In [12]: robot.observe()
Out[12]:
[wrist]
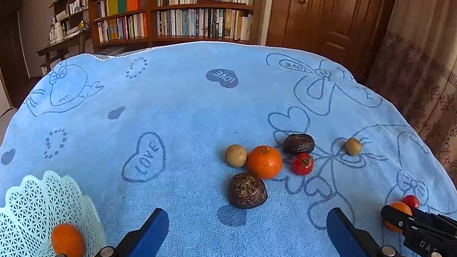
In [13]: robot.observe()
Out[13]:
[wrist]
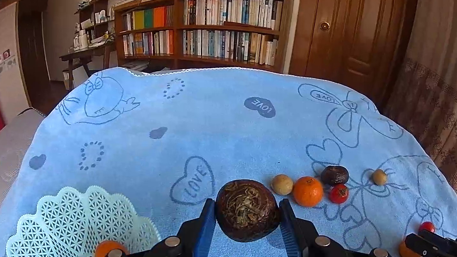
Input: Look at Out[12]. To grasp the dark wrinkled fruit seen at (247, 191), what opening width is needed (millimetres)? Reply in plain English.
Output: About 38 mm.
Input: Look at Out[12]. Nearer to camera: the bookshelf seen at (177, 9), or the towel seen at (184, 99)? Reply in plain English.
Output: Pretty sure it's the towel.
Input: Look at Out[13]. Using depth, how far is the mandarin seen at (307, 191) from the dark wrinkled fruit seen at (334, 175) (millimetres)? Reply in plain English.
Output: I'd say 58 mm.
